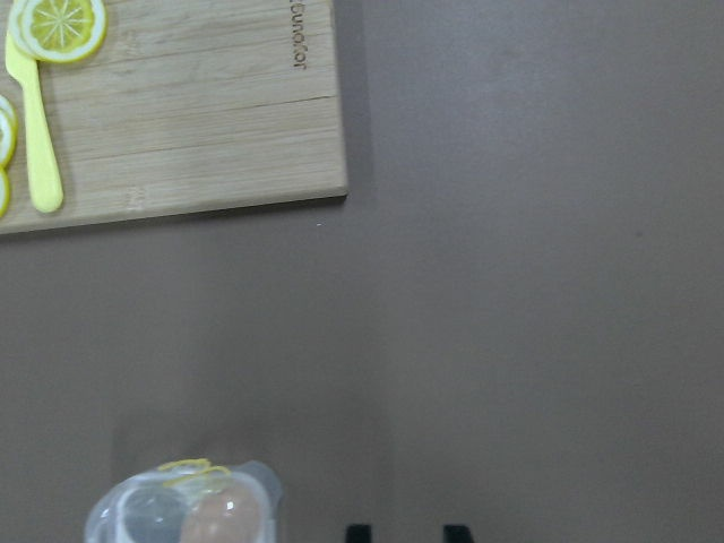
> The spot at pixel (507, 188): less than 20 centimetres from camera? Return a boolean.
False
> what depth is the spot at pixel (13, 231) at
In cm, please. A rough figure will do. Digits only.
37
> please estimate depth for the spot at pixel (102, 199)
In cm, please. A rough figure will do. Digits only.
36
